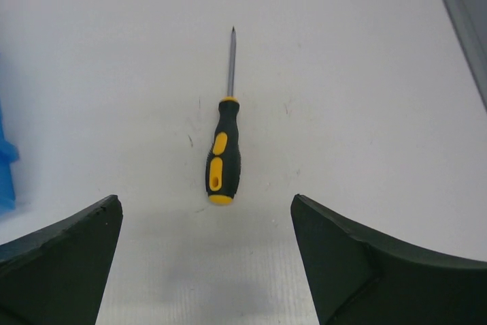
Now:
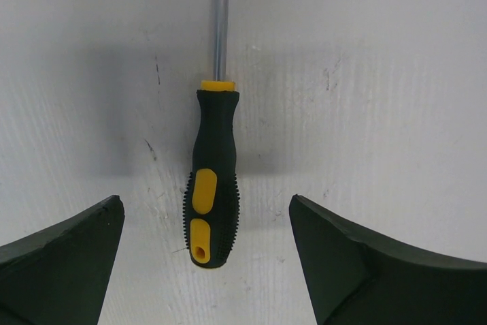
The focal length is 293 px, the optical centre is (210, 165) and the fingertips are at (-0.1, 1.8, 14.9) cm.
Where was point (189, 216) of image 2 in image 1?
[210, 158]
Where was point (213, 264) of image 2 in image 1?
[224, 192]
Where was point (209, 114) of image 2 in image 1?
[224, 110]
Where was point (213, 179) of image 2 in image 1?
[225, 137]
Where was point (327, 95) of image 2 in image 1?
[287, 116]
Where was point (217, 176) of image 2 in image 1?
[227, 137]
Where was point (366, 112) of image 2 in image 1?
[310, 125]
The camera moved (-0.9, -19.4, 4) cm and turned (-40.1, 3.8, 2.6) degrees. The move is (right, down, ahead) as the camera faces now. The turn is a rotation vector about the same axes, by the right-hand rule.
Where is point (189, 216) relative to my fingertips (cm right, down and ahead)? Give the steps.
Match in image 1: (210, 158)
Lens distortion: small
Corrected for the turn = (210, 158) rotated by (40.1, -3.8, -2.6) degrees = (180, -94)
Disparity in y = -94 − 216 = -310 px
Pixels from centre = -94 − 165 = -259 px
Depth = (focal length × move down − pixels from centre × move ahead) / disparity = (293 × (-19.4) − (-259) × 4) / (-310) = (-5684.2 − (-1036)) / (-310) = -4648.2 / (-310) = 15.0 cm
Right of the camera = (x − centre x) × depth / focal length = (189 − 210) × 15.0 / 293 = -1.1 cm
Down from the camera = (y − centre y) × depth / focal length = (216 − 165) × 15.0 / 293 = 2.6 cm
From the fingertips = (right, down, depth) − fingertips = (-1.1, 2.6, 15.0) − (-0.1, 1.8, 14.9) = (-1.0, 0.8, 0.1) cm
Between the fingers? yes
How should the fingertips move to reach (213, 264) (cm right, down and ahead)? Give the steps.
Match in image 1: (224, 192)
Lens distortion: small
Corrected for the turn = (224, 192) rotated by (40.1, -3.8, -2.6) degrees = (200, -39)
Disparity in y = -39 − 264 = -303 px
Pixels from centre = -39 − 165 = -204 px
Depth = (focal length × move down − pixels from centre × move ahead) / disparity = (293 × (-19.4) − (-204) × 4) / (-303) = (-5684.2 − (-816)) / (-303) = -4868.2 / (-303) = 16.1 cm
Right of the camera = (x − centre x) × depth / focal length = (213 − 210) × 16.1 / 293 = 0.2 cm
Down from the camera = (y − centre y) × depth / focal length = (264 − 165) × 16.1 / 293 = 5.4 cm
From the fingertips = (right, down, depth) − fingertips = (0.2, 5.4, 16.1) − (-0.1, 1.8, 14.9) = (0.3, 3.6, 1.2) cm
Between the fingers? no
